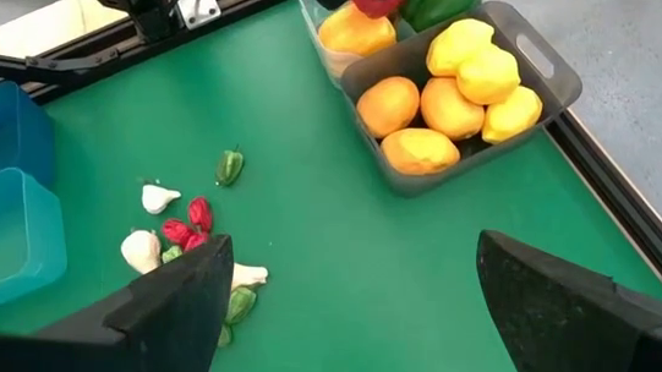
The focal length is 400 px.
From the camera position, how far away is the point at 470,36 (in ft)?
1.34

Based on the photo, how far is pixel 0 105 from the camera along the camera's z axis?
47.1 cm

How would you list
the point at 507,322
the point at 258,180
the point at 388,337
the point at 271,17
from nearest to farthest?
the point at 507,322 < the point at 388,337 < the point at 258,180 < the point at 271,17

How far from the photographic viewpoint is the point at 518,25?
415 mm

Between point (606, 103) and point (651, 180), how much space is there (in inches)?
11.09

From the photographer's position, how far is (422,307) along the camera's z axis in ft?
1.30

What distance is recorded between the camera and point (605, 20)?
145.9 centimetres

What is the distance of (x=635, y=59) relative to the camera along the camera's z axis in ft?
4.56

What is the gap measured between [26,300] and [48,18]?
0.43 m

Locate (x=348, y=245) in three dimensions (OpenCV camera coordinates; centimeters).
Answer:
(1.8, 6.4, 42.7)

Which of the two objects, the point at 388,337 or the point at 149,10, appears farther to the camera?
the point at 149,10

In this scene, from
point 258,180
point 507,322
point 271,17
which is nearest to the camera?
point 507,322

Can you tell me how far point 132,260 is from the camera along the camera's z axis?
40.8cm

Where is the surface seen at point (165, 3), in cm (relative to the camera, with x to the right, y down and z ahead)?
(-21.3, -23.5, 49.3)

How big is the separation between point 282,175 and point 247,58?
0.603 ft

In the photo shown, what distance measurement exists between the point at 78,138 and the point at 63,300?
0.21 m

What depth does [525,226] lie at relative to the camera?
0.42m

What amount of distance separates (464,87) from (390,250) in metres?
0.18

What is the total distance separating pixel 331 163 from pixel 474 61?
18.4 centimetres

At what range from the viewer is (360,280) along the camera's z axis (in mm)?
411

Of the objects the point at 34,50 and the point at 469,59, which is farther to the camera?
the point at 34,50

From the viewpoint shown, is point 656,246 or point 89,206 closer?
point 656,246

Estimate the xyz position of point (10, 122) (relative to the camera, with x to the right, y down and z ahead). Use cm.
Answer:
(-42.6, -8.4, 49.5)
